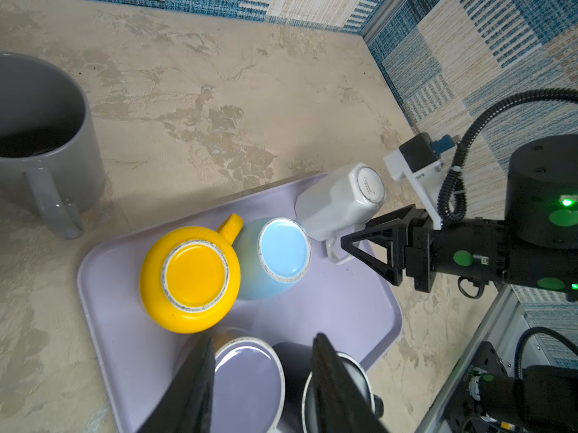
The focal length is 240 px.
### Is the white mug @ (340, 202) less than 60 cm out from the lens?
Yes

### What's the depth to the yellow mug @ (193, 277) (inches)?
7.3 in

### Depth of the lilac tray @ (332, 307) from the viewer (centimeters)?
36.2 cm

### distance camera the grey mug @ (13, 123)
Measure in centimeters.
19.1 cm

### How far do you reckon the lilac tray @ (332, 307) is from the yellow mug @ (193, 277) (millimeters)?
237 mm

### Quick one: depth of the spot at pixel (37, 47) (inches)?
10.2 in

